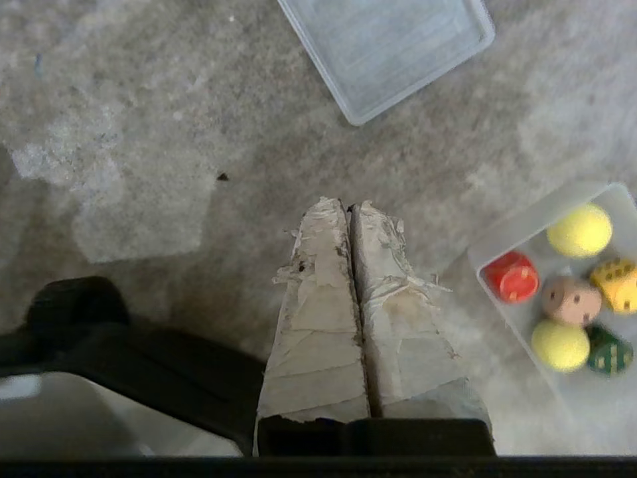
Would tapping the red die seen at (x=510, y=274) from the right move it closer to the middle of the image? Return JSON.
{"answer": "yes"}

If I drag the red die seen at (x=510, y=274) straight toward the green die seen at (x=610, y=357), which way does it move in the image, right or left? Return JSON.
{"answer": "right"}

